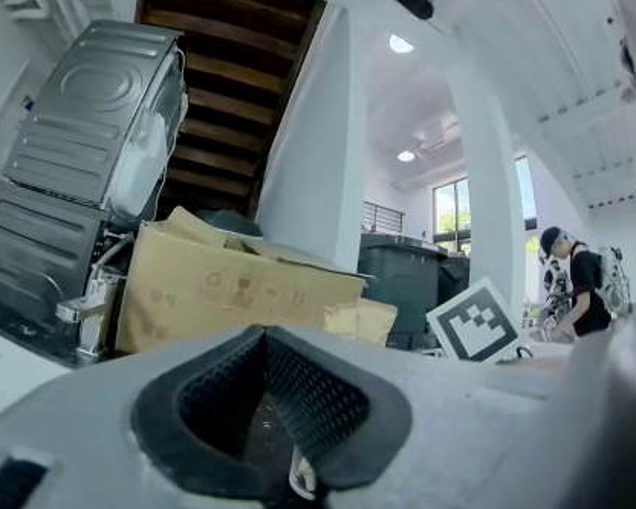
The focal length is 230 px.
which is nearer, the point at (373, 187) or the point at (104, 182)
A. the point at (373, 187)
B. the point at (104, 182)

B.

Quick check: how far is the point at (373, 187) from the point at (133, 101)?
A. 517.5 centimetres
B. 2174.9 centimetres
C. 1060.9 centimetres

A.

Which is the closer of the two, the point at (248, 68) or the point at (133, 101)?
A. the point at (248, 68)
B. the point at (133, 101)

B.

What is the depth value of the point at (205, 303)?
A. 76.6 centimetres
B. 24.8 centimetres
C. 43.6 centimetres

C.

